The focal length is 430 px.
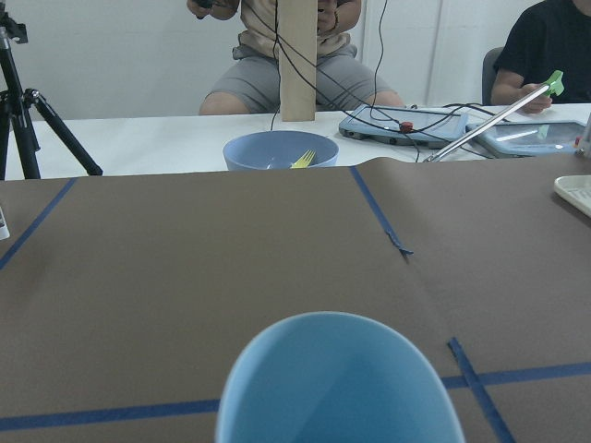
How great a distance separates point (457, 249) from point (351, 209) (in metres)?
0.14

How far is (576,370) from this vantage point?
12.19 inches

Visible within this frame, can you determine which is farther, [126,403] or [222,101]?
[222,101]

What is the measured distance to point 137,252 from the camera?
17.59 inches

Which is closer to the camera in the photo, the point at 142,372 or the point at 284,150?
the point at 142,372

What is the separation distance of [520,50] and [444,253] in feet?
4.54

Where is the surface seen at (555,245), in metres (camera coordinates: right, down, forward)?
(0.276, 0.022, 0.456)

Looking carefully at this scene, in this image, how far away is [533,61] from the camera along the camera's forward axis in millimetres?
1483

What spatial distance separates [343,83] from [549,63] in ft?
2.37

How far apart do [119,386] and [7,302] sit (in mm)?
158

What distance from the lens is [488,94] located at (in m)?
1.63

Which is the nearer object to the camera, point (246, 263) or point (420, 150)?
point (246, 263)

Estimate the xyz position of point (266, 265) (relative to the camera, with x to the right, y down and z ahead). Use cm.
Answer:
(-2.9, 4.1, 42.5)

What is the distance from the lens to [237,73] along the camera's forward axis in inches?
55.70

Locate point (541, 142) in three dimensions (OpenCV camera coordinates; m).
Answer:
(0.553, -0.184, 0.965)

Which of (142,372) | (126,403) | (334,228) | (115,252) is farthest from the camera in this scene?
(334,228)

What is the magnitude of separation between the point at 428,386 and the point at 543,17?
5.484ft

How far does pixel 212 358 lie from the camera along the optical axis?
0.32 m

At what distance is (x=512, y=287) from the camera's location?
0.39 meters

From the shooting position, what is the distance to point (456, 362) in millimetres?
318

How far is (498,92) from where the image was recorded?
1.54 meters

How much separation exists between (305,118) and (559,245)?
2.783 ft

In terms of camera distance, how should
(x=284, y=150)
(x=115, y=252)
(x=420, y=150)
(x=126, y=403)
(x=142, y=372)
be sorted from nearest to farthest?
(x=126, y=403) → (x=142, y=372) → (x=115, y=252) → (x=284, y=150) → (x=420, y=150)
